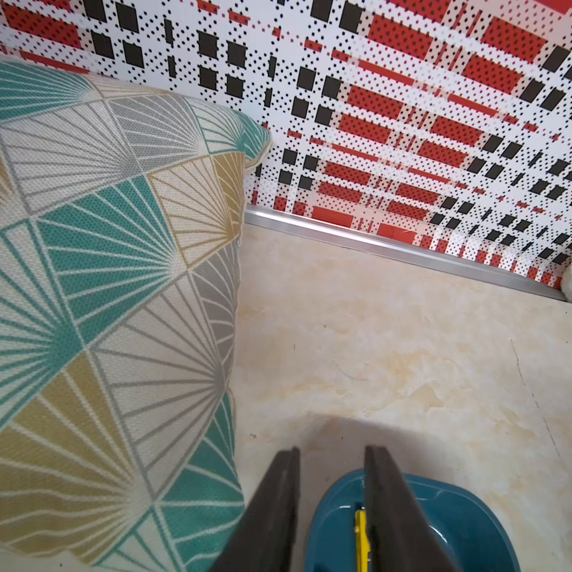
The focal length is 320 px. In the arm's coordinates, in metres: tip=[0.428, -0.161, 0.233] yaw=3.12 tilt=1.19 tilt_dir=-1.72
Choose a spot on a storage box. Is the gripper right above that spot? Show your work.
Storage box: at (461, 515)
Going straight down, the gripper lands at: (244, 534)
Gap right in the picture ≈ 0.175 m
Gap up in the picture ≈ 0.012 m
Picture right, in the arm's axes = (cos(yaw), sin(yaw)) = (cos(3.12), sin(3.12)) = (-1.000, 0.022)
Picture up, in the arm's axes = (-sin(yaw), cos(yaw)) = (-0.022, -1.000)
Move = gap right × picture right + gap up × picture up = 0.175 × (-1.000, 0.022) + 0.012 × (-0.022, -1.000) = (-0.175, -0.008) m
Goal = tip + move = (0.428, -0.161) + (-0.175, -0.008) = (0.253, -0.169) m
Length of the move = √((-0.175)² + (-0.008)²) = 0.175 m
Lined up (within 0.02 m)? 0.175 ≥ 0.02, so no
